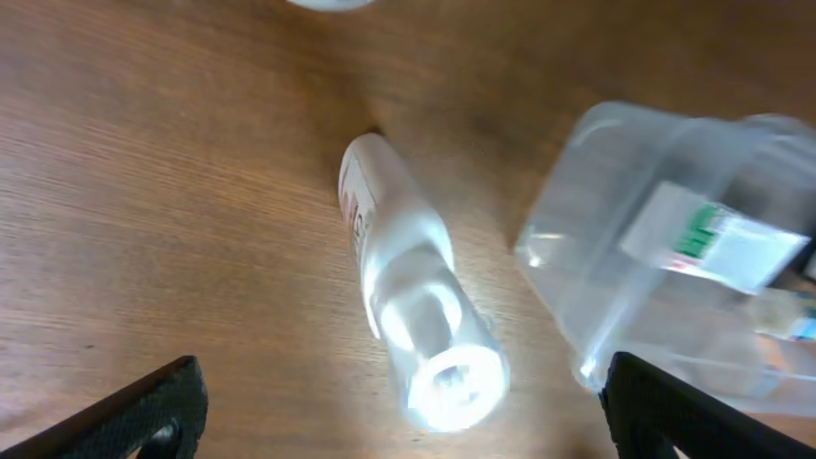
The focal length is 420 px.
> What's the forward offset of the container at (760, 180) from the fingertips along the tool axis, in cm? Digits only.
21.0
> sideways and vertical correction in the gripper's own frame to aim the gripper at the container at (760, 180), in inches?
right: 9.9 / down: 1.0
